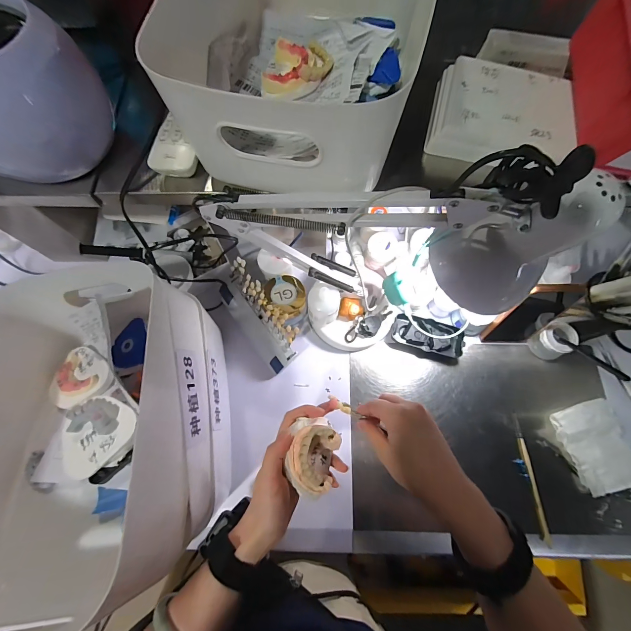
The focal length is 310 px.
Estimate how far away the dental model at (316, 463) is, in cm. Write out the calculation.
Edges: (321, 417), (306, 497)
Actual span parallel to the image plane ≈ 8.3 cm
Apparent span = √((321 − 306)² + (497 − 417)²) = 81 px
Distance = focal length × actual span / apparent span = 310 × 8.3 / 81 = 31.8 cm
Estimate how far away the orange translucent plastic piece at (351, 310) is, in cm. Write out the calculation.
Edges: (338, 311), (364, 311)
Actual span parallel to the image plane ≈ 4.1 cm
Apparent span = 364 − 338 = 26 px
Distance = focal length × actual span / apparent span = 310 × 4.1 / 26 = 48.9 cm
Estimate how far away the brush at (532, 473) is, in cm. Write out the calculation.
Edges: (513, 415), (549, 547)
Actual span parallel to the image plane ≈ 19.7 cm
Apparent span = √((549 − 513)² + (547 − 415)²) = 137 px
Distance = focal length × actual span / apparent span = 310 × 19.7 / 137 = 44.6 cm
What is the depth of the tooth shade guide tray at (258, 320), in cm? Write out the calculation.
Edges: (230, 266), (293, 359)
Actual span parallel to the image plane ≈ 17.8 cm
Apparent span = √((293 − 230)² + (359 − 266)²) = 112 px
Distance = focal length × actual span / apparent span = 310 × 17.8 / 112 = 49.3 cm
